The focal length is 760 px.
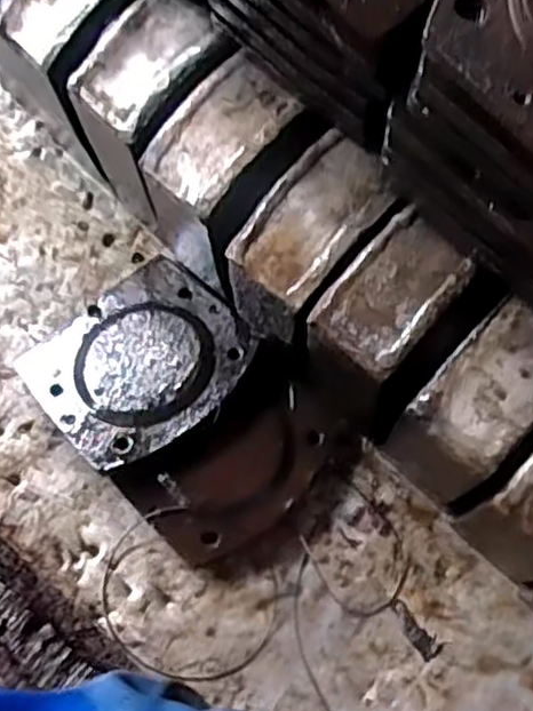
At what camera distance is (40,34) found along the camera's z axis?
0.536 metres

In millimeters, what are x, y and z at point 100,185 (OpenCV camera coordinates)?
(-147, -151, 692)

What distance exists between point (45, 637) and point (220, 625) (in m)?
0.127

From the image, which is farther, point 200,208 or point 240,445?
point 240,445

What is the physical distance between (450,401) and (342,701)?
0.241m

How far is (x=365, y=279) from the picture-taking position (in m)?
0.451

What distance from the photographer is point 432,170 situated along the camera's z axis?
40.8 centimetres

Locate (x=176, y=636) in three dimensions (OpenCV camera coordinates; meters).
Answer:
(-0.063, 0.197, 0.535)

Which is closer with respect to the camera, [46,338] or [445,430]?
[445,430]

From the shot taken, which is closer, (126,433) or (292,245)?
(292,245)

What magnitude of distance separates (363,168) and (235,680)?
0.355m

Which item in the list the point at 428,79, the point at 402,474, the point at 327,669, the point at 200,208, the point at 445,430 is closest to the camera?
the point at 428,79

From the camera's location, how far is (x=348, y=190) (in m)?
0.469

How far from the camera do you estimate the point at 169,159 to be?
49.6cm

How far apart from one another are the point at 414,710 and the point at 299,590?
4.55 inches

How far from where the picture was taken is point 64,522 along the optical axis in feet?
1.870

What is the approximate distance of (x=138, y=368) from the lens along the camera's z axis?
0.590 meters

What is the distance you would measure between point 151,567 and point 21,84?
0.443m

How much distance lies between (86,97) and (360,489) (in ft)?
1.120

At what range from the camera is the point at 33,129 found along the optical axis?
0.728m

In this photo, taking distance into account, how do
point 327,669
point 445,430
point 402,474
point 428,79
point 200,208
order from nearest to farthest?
point 428,79, point 445,430, point 200,208, point 327,669, point 402,474

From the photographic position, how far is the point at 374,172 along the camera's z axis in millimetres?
470

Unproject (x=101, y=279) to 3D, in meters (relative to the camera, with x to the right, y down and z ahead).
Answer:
(-0.140, -0.065, 0.663)
